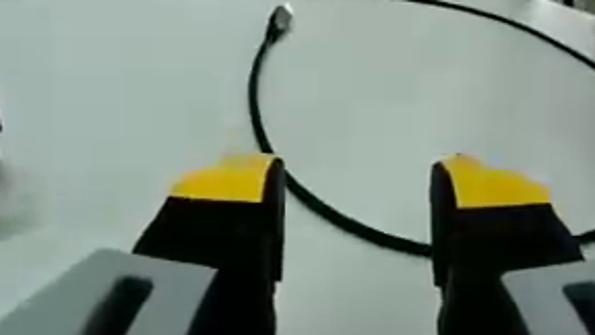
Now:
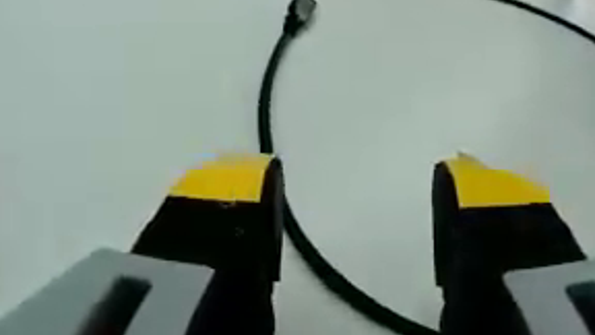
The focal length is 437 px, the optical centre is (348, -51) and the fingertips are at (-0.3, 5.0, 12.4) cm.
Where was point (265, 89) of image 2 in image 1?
[252, 91]
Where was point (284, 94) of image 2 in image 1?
[271, 92]
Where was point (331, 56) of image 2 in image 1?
[313, 64]
